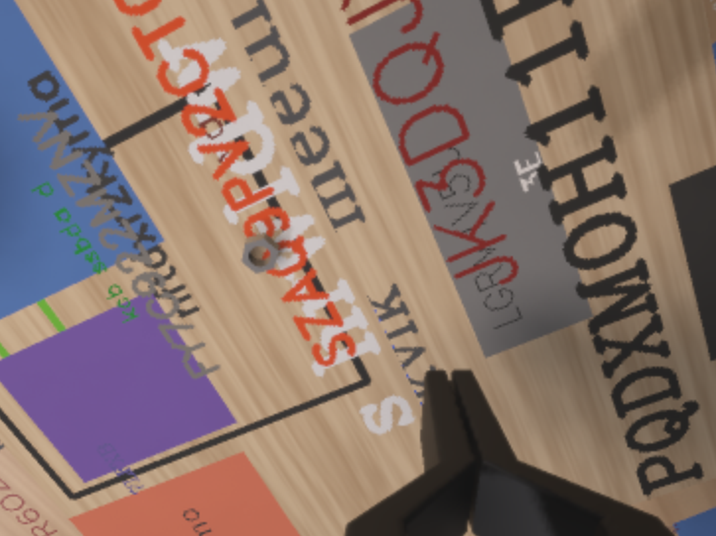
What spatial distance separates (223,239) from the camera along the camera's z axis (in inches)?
6.94

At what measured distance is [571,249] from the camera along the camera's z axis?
18.7cm

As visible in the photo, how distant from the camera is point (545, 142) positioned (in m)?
0.173

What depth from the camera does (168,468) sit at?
209mm

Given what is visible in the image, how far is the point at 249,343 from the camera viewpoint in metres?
0.191

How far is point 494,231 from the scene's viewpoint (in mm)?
182

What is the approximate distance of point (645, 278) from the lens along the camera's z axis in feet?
0.632

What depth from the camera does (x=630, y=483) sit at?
0.742 ft
